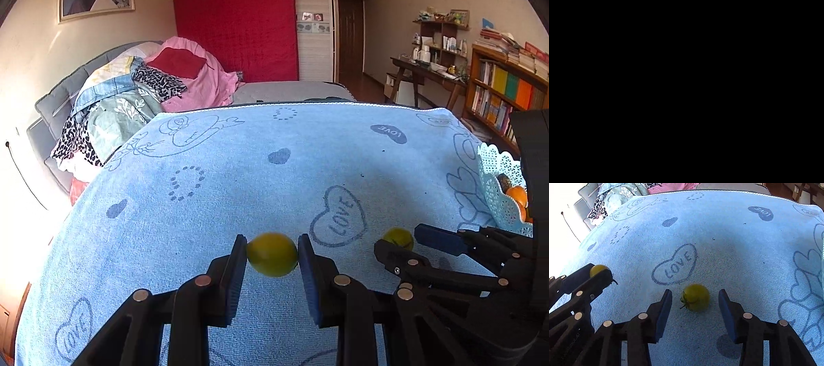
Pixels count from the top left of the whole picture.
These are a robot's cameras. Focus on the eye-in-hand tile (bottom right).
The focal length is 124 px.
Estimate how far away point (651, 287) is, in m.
0.16
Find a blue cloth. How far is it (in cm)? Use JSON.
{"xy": [716, 226], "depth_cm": 22.5}
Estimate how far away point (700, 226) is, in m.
0.23
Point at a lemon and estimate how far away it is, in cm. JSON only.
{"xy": [598, 269], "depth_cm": 10.9}
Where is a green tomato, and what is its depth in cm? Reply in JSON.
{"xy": [696, 300], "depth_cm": 11.9}
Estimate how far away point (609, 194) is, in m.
0.76
